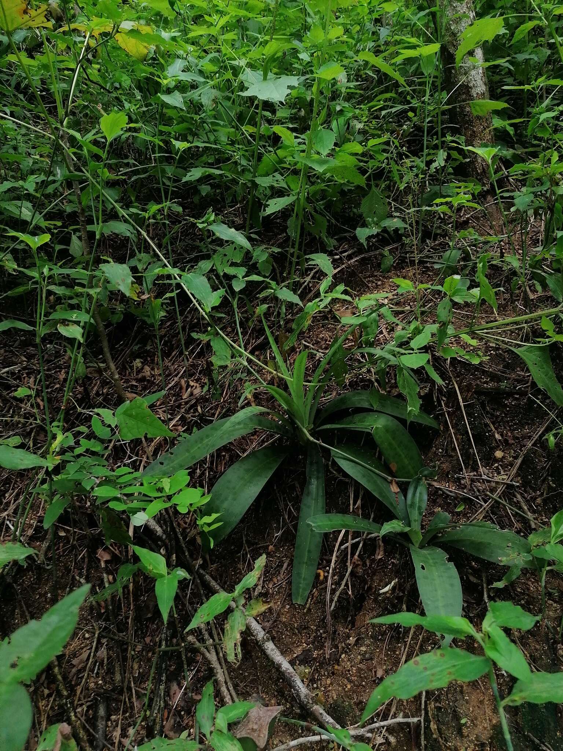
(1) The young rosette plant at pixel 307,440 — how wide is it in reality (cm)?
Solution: 46.0 centimetres
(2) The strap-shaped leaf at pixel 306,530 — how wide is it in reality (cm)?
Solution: 3.7 centimetres
